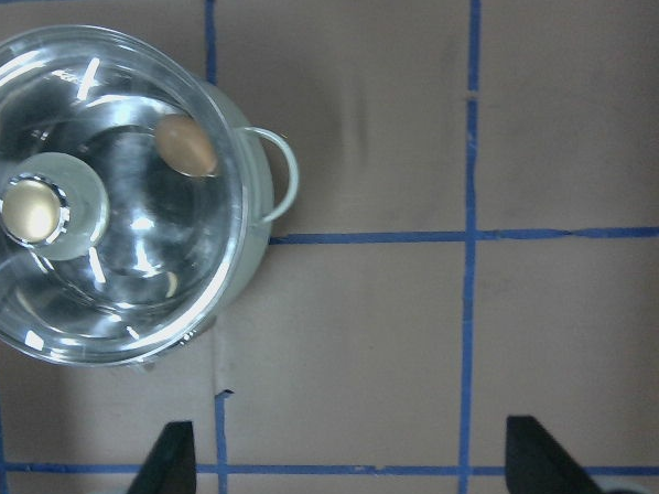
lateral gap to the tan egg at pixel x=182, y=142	11.5 cm left
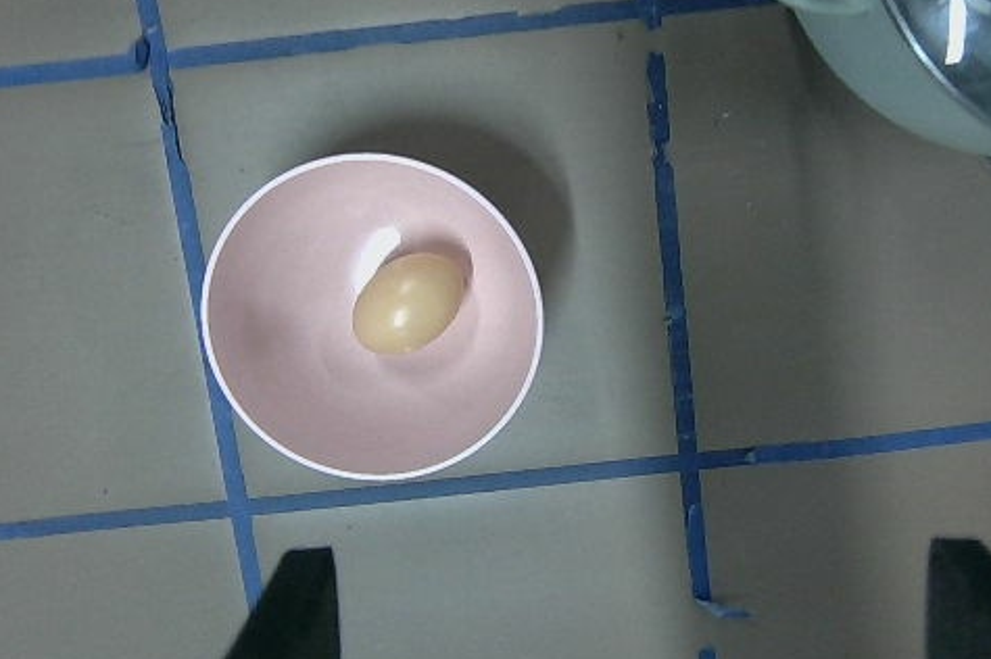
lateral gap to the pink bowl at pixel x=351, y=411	11.2 cm left
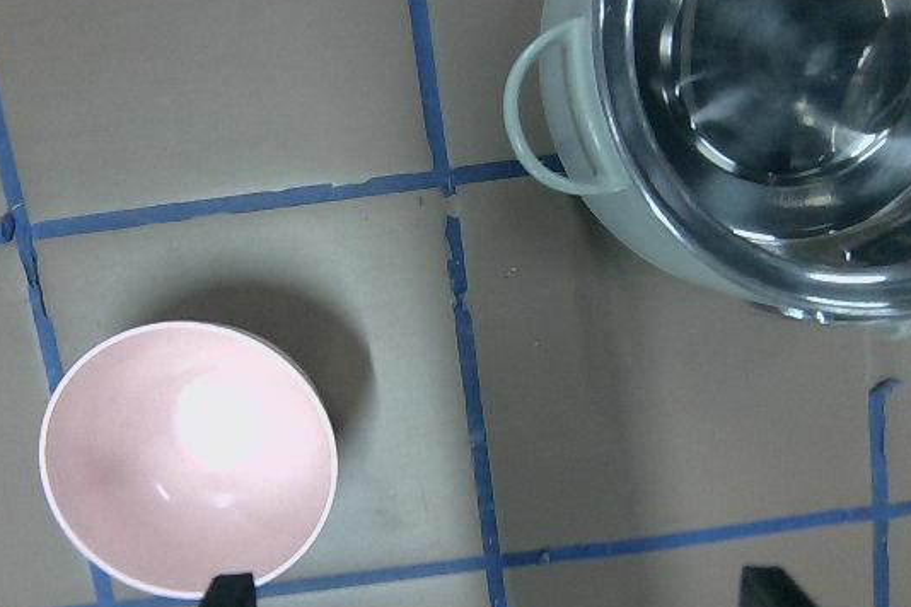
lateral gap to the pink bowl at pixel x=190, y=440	15.5 cm left
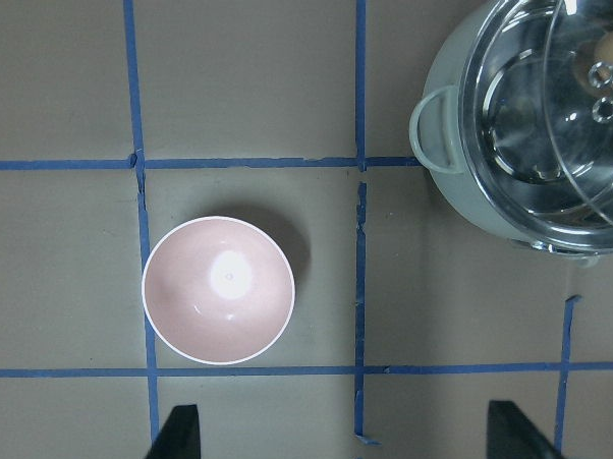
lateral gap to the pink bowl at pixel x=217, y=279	11.0 cm left
